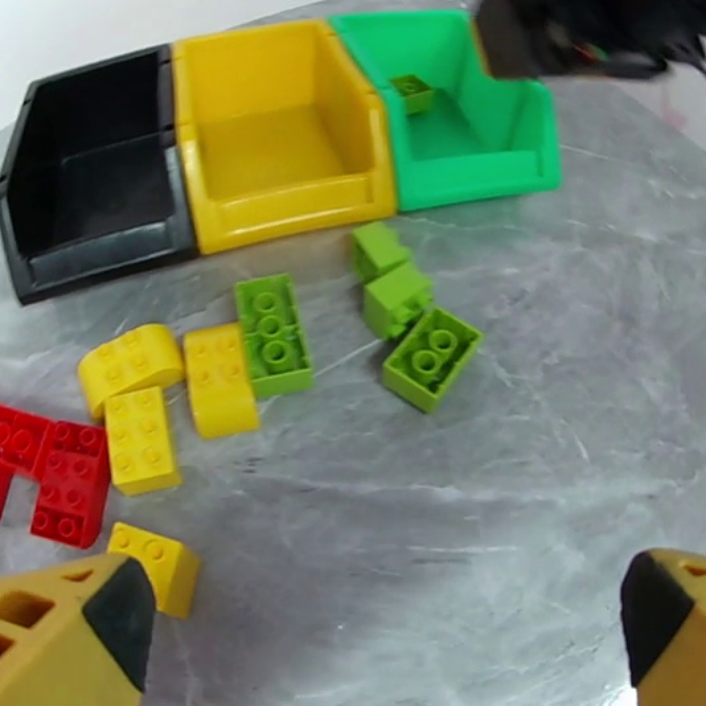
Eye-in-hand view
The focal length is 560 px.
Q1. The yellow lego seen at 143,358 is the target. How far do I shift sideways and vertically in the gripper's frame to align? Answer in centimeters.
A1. The sideways and vertical offset from the gripper's axis to the yellow lego seen at 143,358 is 13.0 centimeters left and 5.9 centimeters down.

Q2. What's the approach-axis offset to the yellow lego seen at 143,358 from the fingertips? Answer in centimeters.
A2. The remaining forward travel before the fingers are even with the yellow lego seen at 143,358 is 17.2 centimeters.

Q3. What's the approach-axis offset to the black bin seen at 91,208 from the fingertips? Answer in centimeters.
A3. The remaining forward travel before the fingers are even with the black bin seen at 91,208 is 29.3 centimeters.

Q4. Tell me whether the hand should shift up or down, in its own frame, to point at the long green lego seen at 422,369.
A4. For pointing at the long green lego seen at 422,369, the required vertical shift in the gripper's own frame is down.

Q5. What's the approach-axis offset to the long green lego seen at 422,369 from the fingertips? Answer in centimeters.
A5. The remaining forward travel before the fingers are even with the long green lego seen at 422,369 is 18.8 centimeters.

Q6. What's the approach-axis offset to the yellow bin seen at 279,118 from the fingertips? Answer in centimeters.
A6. The remaining forward travel before the fingers are even with the yellow bin seen at 279,118 is 39.1 centimeters.

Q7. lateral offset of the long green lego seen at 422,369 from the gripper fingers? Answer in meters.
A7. In the left-right direction, the long green lego seen at 422,369 is displaced from the claw by 0.016 meters right.

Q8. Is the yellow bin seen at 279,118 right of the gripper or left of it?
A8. The side of the gripper that the yellow bin seen at 279,118 is on is the left.

